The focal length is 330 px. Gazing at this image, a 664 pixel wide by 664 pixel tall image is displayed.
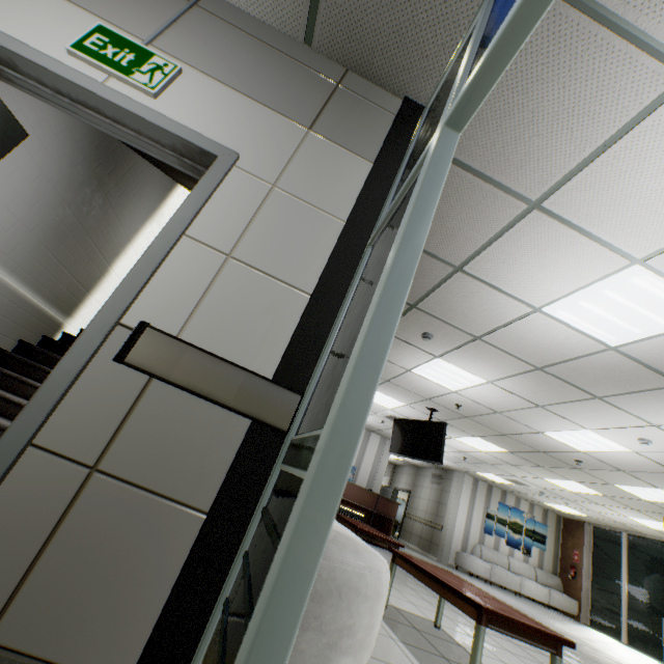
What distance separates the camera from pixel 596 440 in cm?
601

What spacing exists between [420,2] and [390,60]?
321mm

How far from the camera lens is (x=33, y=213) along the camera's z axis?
3.42m

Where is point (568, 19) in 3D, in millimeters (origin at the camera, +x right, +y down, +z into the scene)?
(1200, -1591, 1688)

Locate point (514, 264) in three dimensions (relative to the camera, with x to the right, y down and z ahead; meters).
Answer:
(1.75, -0.65, 3.18)

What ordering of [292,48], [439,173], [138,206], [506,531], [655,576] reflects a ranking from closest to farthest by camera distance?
[439,173]
[292,48]
[138,206]
[655,576]
[506,531]

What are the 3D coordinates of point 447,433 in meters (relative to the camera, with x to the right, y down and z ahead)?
(3.18, 2.79, 9.14)

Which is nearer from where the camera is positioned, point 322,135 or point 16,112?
point 322,135

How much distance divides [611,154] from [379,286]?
2320mm

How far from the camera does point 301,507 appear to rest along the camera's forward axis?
62 cm

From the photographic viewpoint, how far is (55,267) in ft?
13.2

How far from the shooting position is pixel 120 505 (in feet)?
3.82

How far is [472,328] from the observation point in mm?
4363

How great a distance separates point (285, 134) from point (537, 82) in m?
1.51

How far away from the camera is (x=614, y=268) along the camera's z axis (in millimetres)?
2826

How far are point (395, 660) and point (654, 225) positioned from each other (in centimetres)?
360

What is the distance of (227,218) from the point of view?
1644 millimetres

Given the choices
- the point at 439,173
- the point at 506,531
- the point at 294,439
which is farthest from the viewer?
the point at 506,531

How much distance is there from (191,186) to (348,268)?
4670 millimetres

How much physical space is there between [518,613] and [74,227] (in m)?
5.95

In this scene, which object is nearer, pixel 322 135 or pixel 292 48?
pixel 322 135

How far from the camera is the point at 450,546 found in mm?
12250

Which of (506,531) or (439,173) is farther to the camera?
(506,531)
